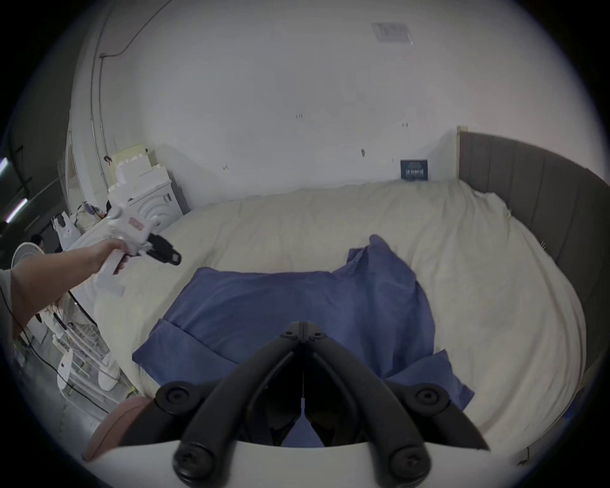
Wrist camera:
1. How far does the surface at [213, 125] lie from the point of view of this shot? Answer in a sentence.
In this image, the depth of the surface at [213, 125] is roughly 102.3 cm.
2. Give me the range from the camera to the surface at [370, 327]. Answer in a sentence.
From where the picture was taken, the surface at [370, 327] is about 27.0 cm away.
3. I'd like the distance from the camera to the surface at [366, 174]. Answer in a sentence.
The camera's distance to the surface at [366, 174] comes out to 100.3 cm.
